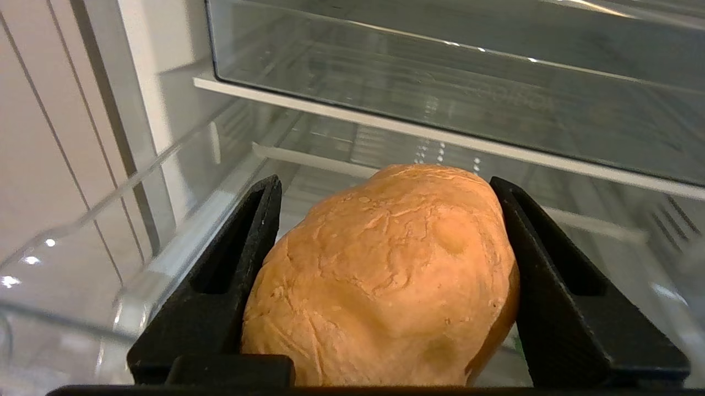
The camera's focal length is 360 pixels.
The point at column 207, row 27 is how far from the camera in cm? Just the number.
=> 32.5
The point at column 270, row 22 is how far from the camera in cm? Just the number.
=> 32.5
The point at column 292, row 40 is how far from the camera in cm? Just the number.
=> 33.7
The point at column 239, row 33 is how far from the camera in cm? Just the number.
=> 32.6
